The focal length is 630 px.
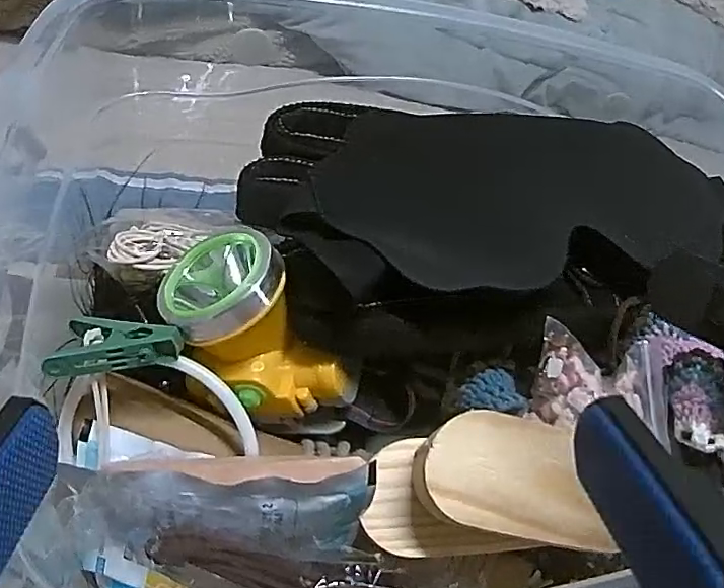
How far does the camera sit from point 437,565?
215 mm

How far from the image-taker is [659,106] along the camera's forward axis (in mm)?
322

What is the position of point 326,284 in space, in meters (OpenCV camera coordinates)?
(-0.013, -0.003, 0.223)

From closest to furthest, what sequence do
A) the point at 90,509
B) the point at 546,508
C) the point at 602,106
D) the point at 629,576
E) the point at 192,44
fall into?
the point at 629,576, the point at 90,509, the point at 546,508, the point at 192,44, the point at 602,106

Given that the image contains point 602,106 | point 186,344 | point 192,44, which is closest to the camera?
point 186,344

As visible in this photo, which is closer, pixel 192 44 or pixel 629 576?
pixel 629 576

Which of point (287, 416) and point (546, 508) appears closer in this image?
point (546, 508)

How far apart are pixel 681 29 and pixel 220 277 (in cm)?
69.6

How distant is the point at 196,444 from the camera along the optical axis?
0.755 ft

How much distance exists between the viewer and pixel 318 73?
0.283 m

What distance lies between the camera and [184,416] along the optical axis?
236 millimetres

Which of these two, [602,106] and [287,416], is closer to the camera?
[287,416]

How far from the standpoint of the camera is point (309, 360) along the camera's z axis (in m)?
0.240

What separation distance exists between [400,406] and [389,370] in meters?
0.016

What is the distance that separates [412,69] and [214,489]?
213 millimetres

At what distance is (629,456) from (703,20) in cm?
79.5

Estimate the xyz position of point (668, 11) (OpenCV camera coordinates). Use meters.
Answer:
(0.389, -0.335, 0.648)

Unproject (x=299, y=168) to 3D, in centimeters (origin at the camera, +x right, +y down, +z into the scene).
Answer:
(-2.5, -5.1, 24.8)

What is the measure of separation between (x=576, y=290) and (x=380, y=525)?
0.132 m

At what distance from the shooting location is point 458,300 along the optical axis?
0.755 feet

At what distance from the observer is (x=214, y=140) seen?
29.1 cm

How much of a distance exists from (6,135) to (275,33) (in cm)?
13.9

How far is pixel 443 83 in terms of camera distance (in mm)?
295
